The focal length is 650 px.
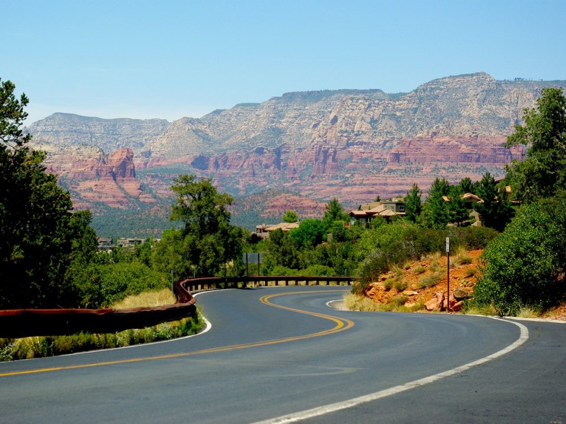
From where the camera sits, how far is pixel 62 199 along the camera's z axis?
31960 millimetres

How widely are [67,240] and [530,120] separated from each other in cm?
3612

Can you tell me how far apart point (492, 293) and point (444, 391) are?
1693cm

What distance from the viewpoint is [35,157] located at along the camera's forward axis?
30.3 metres

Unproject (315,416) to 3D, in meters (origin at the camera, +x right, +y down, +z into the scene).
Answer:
(0.32, 2.00, 6.39)

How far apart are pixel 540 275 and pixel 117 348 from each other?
48.6 feet

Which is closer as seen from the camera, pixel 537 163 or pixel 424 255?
pixel 424 255

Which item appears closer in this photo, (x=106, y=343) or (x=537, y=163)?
(x=106, y=343)

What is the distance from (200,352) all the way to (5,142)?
19864 mm

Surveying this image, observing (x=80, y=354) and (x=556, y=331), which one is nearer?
(x=80, y=354)

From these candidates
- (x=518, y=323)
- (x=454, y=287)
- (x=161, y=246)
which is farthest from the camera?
(x=161, y=246)

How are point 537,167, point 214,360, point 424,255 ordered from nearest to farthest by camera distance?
point 214,360 → point 424,255 → point 537,167

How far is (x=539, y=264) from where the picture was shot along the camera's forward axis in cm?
2182

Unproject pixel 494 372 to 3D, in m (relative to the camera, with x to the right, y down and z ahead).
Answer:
(2.90, 2.21, 9.03)

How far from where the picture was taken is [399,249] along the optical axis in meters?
39.7

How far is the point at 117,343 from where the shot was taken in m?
13.8

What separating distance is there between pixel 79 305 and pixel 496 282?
2115 centimetres

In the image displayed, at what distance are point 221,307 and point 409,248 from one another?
512 inches

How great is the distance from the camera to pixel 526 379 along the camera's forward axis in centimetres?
842

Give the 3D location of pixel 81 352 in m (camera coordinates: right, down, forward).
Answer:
(-3.90, 2.72, 12.60)

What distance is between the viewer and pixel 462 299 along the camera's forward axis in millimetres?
29027

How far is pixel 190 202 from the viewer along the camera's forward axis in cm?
7563

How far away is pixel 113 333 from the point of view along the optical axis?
45.4ft
